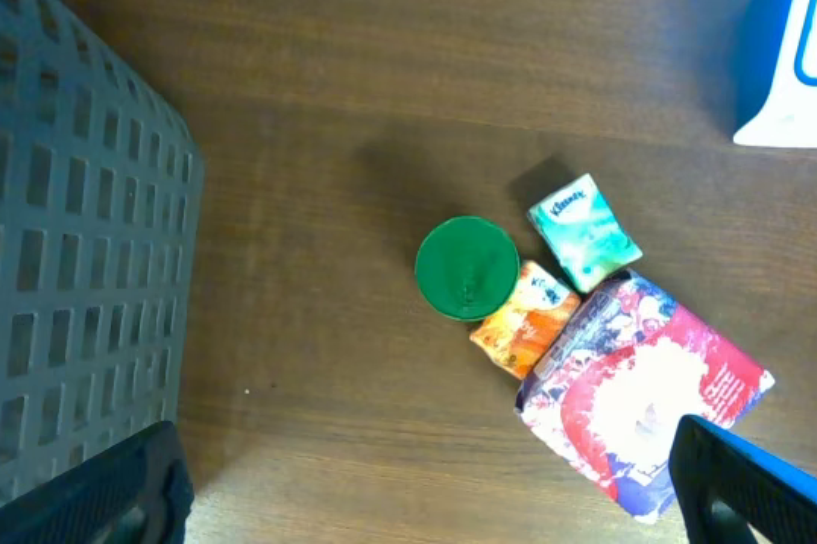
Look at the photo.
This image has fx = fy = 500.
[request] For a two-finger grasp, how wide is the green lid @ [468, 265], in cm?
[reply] I'd estimate 6.3 cm.
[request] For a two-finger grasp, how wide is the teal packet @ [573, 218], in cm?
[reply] I'd estimate 5.0 cm.
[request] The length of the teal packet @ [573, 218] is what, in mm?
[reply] Roughly 71 mm at its longest.
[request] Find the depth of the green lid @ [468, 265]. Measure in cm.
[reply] I'd estimate 30.9 cm.
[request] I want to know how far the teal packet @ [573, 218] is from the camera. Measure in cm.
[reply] Depth: 36.1 cm.
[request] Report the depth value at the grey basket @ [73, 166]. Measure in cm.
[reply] It's 24.0 cm away.
